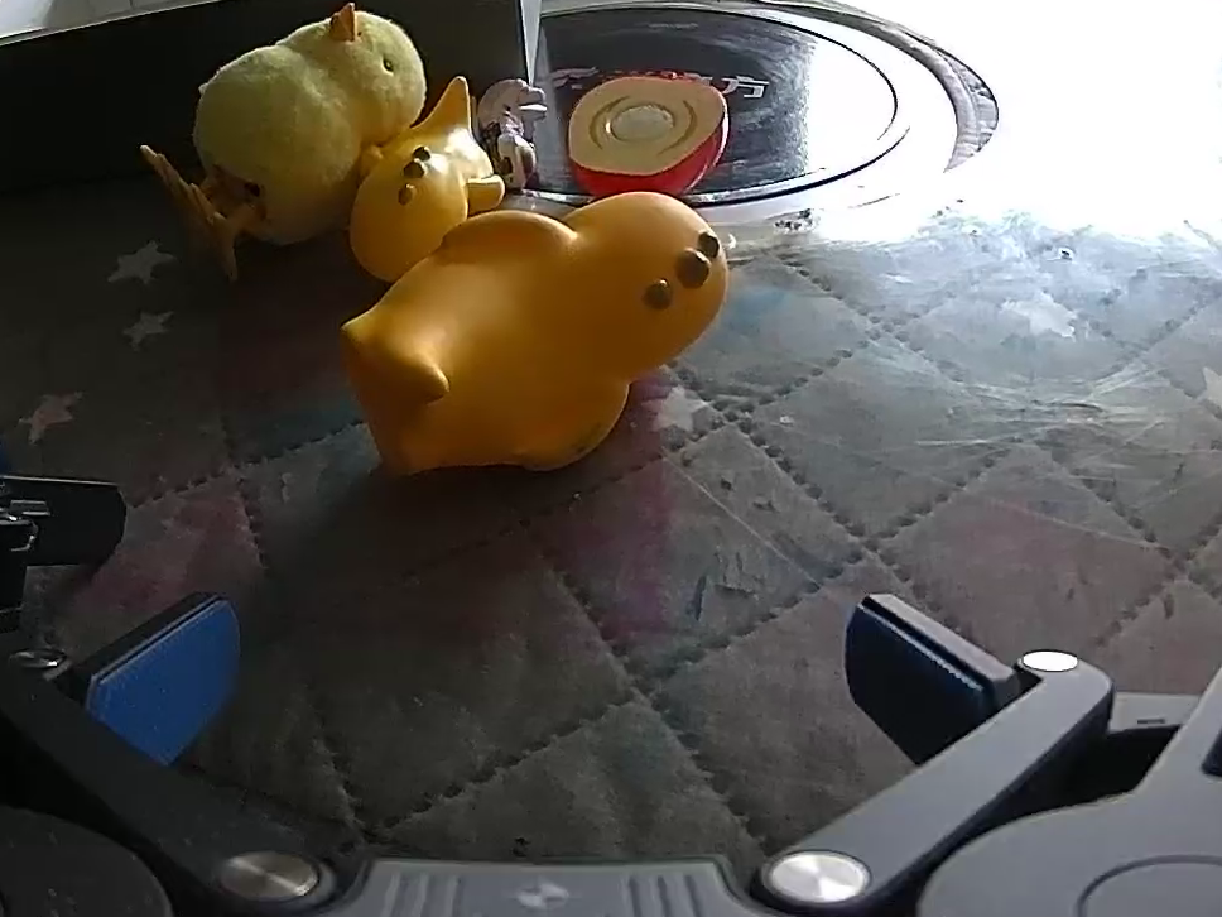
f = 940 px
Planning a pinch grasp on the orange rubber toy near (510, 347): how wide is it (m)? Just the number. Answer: 0.056
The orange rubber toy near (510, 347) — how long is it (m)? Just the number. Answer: 0.082
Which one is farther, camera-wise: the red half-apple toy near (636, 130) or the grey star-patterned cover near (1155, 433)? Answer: red half-apple toy
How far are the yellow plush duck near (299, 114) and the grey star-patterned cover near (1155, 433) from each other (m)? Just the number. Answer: 0.247
